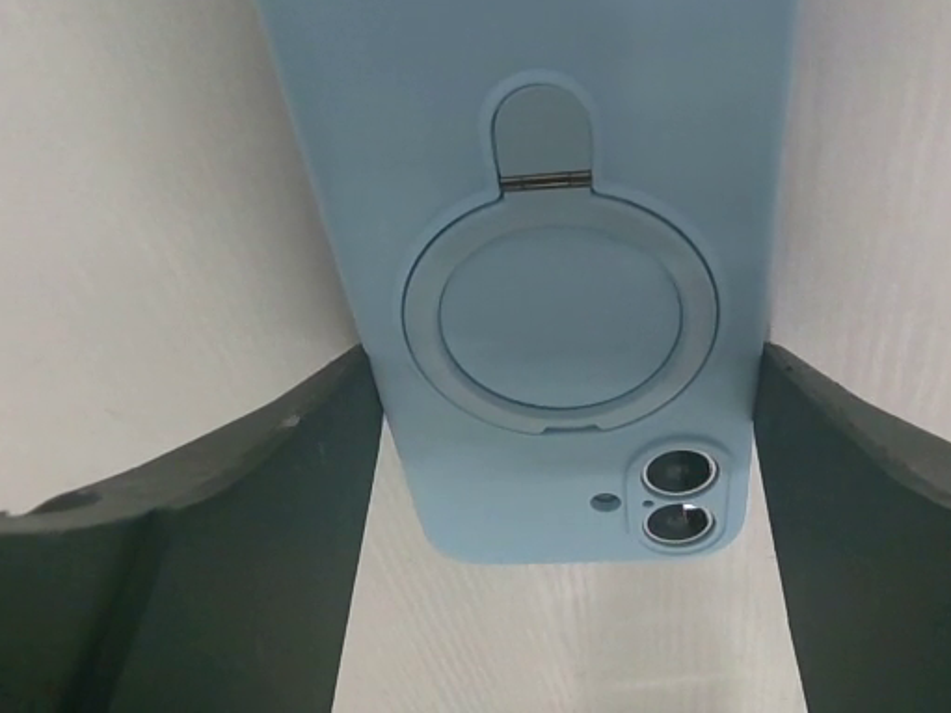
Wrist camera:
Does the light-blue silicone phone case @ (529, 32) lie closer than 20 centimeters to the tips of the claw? Yes.
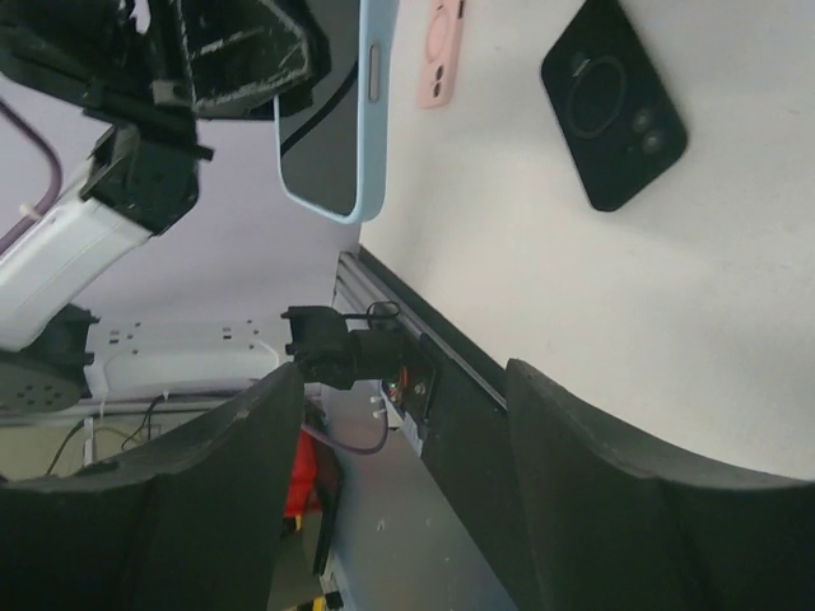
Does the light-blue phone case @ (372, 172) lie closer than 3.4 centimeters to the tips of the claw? No.
